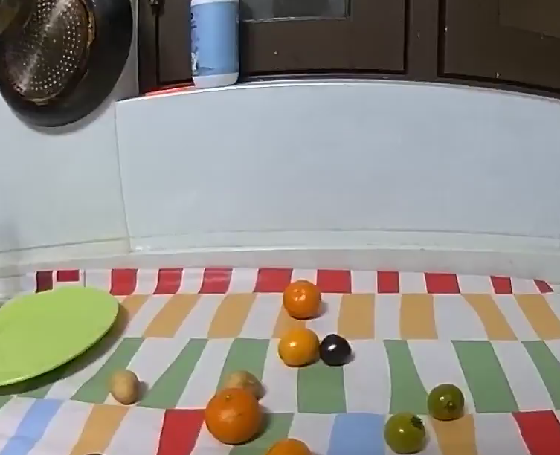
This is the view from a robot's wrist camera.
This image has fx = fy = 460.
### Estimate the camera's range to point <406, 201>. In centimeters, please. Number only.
55.5

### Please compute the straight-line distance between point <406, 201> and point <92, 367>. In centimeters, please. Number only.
40.6

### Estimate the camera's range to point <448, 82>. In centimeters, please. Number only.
56.6

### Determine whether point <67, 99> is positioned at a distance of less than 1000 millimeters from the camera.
Yes.

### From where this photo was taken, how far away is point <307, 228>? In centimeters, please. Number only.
58.2

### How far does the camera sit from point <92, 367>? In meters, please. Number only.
0.412

